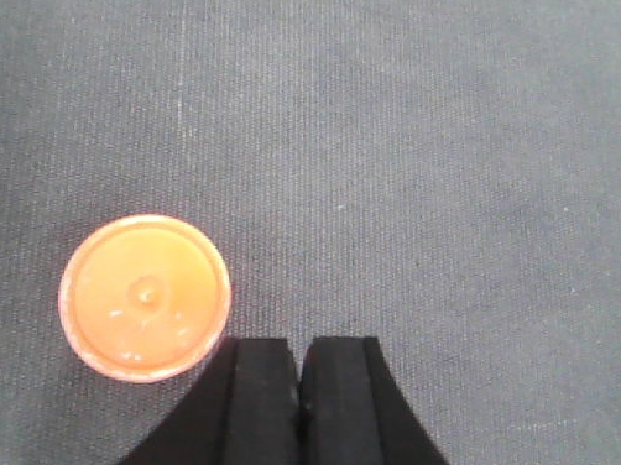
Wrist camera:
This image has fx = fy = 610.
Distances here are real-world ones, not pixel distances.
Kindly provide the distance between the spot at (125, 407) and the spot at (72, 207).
roughly 0.081m

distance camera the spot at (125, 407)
roughly 0.235m

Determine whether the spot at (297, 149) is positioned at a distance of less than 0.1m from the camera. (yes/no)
no

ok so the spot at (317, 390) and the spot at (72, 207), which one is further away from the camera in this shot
the spot at (72, 207)

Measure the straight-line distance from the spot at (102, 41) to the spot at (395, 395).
roughly 0.221m

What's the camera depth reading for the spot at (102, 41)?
roughly 0.257m

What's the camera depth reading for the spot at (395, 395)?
roughly 0.093m

